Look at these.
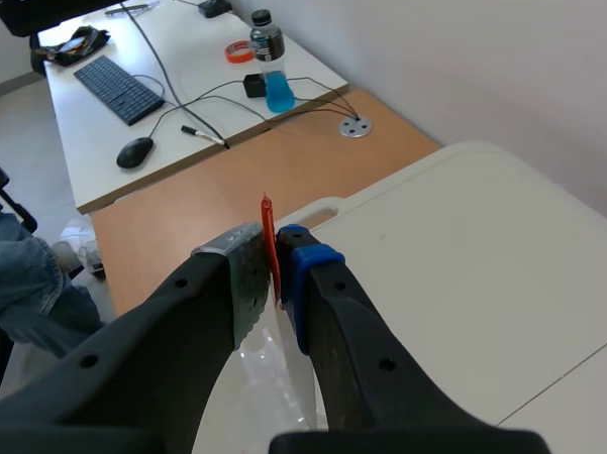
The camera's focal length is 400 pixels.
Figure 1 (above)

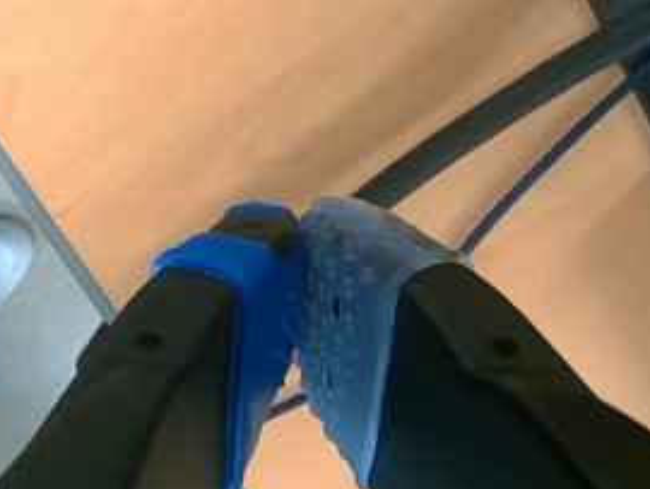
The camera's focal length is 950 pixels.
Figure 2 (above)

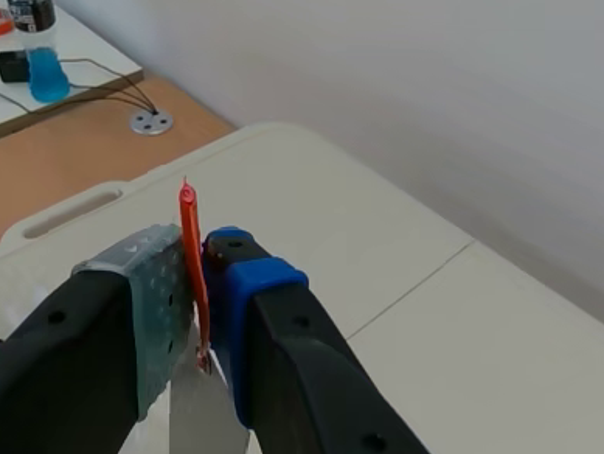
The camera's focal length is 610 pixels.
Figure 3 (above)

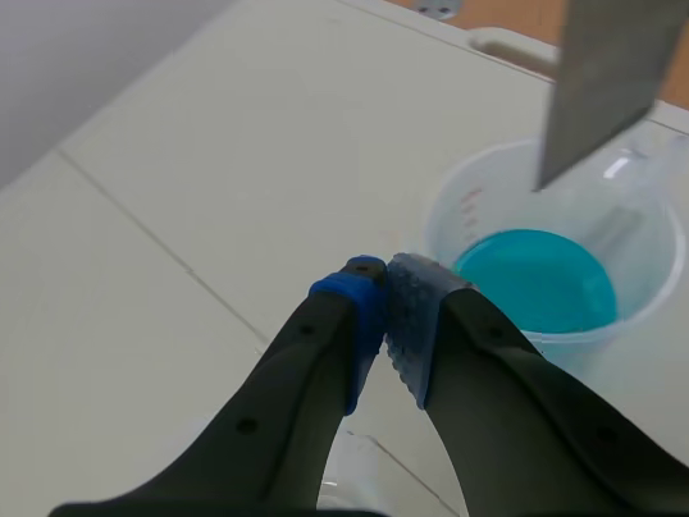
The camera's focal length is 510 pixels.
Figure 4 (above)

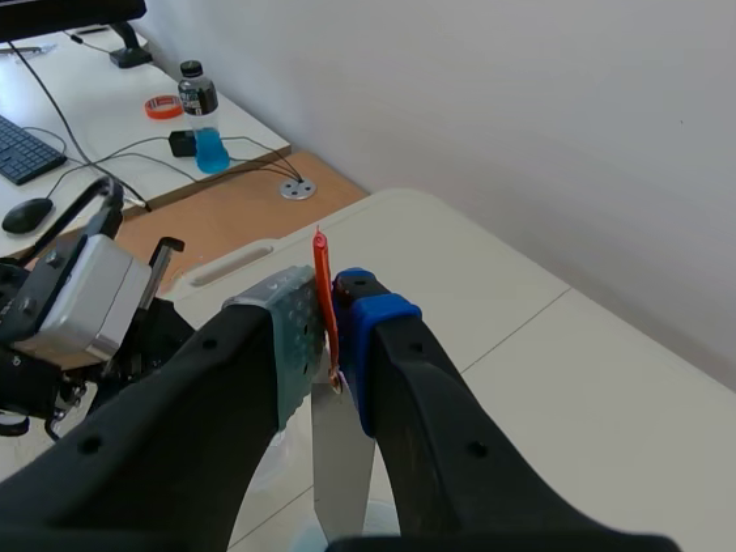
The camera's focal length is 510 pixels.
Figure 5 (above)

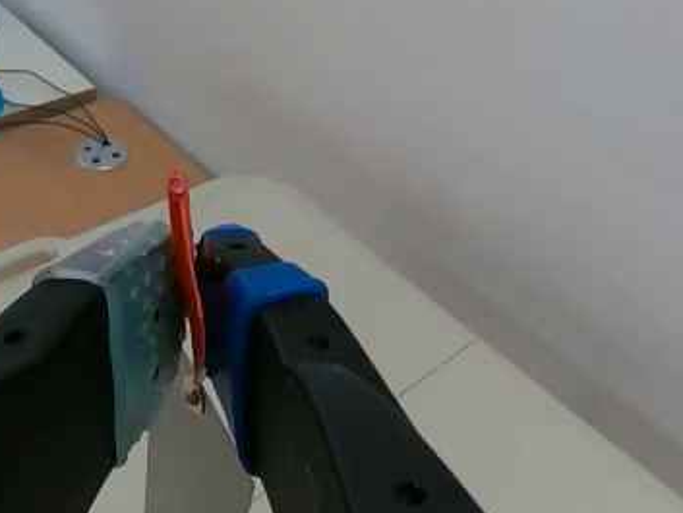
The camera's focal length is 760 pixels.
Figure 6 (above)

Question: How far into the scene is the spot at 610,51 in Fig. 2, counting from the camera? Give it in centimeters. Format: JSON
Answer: {"answer_cm": 36.0}

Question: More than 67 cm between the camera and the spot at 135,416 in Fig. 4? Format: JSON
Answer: {"answer": false}

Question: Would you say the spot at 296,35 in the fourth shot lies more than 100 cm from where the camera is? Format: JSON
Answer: {"answer": false}

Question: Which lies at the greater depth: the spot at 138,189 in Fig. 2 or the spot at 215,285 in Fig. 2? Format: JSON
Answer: {"answer": "spot at 138,189 in Fig. 2"}

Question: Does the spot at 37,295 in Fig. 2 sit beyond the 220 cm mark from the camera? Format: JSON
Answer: {"answer": false}

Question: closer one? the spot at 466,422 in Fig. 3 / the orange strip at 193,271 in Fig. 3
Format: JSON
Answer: {"answer": "orange strip at 193,271 in Fig. 3"}

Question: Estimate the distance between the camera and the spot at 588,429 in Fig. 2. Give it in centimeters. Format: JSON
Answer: {"answer_cm": 8.0}

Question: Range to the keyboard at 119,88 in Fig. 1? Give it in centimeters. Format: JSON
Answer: {"answer_cm": 110.8}

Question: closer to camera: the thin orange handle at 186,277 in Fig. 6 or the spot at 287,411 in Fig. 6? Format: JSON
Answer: {"answer": "spot at 287,411 in Fig. 6"}

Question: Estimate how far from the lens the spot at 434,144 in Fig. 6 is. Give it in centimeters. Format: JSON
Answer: {"answer_cm": 75.2}

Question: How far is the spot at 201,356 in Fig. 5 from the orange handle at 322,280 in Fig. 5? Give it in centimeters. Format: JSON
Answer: {"answer_cm": 4.1}

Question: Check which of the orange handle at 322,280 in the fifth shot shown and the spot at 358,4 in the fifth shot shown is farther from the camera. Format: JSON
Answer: {"answer": "spot at 358,4 in the fifth shot shown"}

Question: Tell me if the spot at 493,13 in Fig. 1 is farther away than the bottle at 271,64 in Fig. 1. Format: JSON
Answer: {"answer": false}

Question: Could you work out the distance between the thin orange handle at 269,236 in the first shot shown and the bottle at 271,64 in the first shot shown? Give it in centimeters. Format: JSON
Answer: {"answer_cm": 83.9}

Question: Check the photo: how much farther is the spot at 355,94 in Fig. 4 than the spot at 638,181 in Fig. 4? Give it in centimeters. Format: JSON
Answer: {"answer_cm": 15.7}

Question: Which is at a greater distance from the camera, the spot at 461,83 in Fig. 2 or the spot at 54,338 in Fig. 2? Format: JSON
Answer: {"answer": "spot at 54,338 in Fig. 2"}

